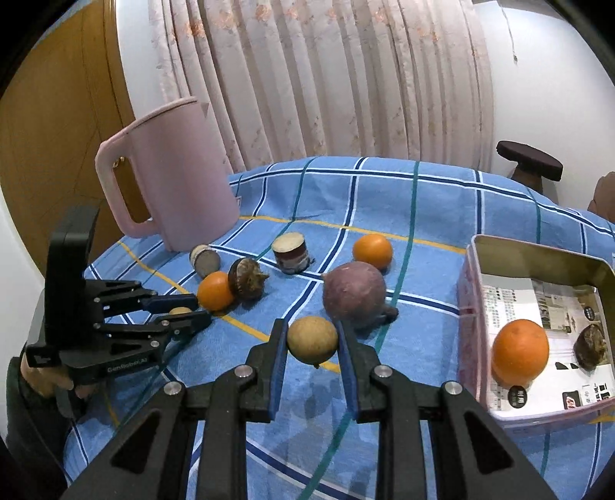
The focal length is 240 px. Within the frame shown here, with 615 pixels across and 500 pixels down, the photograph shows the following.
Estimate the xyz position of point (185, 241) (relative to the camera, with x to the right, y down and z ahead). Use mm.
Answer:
(-184, -35, 314)

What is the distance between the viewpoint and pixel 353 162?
11.65 inches

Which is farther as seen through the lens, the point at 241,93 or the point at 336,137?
the point at 336,137

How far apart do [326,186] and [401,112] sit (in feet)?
3.51

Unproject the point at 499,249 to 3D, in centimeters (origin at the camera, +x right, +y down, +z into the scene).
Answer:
(16.5, -1.4, 15.7)

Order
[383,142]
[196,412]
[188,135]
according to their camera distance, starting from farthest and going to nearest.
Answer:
1. [383,142]
2. [188,135]
3. [196,412]

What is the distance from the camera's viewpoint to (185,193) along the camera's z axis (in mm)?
279

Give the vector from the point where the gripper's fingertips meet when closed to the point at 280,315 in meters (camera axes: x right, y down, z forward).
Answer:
(-0.026, 0.007, 0.069)

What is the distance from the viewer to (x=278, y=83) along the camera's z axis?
72.8 centimetres

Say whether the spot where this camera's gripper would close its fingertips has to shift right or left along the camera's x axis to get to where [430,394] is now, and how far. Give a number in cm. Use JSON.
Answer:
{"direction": "right", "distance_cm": 4.0}

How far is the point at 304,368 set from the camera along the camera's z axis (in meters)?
0.16

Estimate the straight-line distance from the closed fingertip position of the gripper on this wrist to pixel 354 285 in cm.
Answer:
4.2

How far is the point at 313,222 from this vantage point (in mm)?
294

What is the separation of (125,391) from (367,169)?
1.210 feet

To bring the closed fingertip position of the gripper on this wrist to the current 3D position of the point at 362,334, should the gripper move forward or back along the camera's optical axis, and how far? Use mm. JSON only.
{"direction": "forward", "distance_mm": 41}

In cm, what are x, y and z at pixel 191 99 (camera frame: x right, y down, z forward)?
(-16.0, -22.4, 23.1)

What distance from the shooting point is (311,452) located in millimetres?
109

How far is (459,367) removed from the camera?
0.429ft

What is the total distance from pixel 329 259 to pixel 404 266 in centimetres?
7.7

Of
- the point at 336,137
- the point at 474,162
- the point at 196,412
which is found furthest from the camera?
the point at 474,162

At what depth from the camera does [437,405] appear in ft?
0.20

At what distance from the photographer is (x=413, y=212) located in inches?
9.53

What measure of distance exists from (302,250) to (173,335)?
143 millimetres

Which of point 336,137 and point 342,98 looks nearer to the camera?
point 342,98

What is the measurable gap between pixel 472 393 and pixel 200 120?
39.8 cm

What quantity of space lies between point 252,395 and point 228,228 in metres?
0.31
